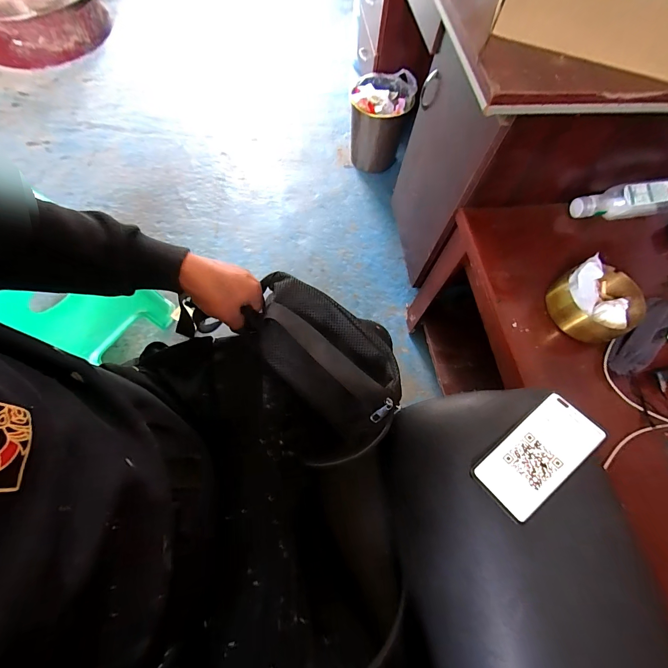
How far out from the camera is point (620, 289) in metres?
0.59

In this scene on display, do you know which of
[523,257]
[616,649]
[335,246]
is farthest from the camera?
[335,246]

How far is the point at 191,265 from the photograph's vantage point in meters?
0.39

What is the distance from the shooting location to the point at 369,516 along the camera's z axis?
43.5cm

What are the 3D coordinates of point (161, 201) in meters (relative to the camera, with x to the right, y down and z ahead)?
(-0.668, -0.516, 1.270)

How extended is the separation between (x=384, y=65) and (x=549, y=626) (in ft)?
5.49

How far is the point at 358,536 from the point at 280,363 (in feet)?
0.81

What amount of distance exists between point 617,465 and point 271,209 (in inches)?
49.05

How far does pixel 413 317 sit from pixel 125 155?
4.468ft

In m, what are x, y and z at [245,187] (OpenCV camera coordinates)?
(-0.354, -0.585, 1.311)

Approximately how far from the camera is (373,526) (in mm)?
431

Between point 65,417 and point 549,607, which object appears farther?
point 549,607

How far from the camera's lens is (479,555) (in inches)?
15.85

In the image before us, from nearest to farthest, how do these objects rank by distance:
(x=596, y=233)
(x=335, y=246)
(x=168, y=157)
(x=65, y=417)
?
(x=65, y=417), (x=596, y=233), (x=335, y=246), (x=168, y=157)

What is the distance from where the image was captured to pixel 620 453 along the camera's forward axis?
0.51 meters

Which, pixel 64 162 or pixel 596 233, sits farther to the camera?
pixel 64 162

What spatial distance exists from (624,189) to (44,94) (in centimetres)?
220.7

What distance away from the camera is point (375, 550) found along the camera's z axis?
421mm

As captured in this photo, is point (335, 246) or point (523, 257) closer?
point (523, 257)

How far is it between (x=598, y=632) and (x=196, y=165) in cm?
166.1

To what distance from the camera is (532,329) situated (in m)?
0.59

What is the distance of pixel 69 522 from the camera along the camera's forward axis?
0.21 meters

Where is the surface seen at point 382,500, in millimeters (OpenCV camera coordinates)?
(66, 226, 445)
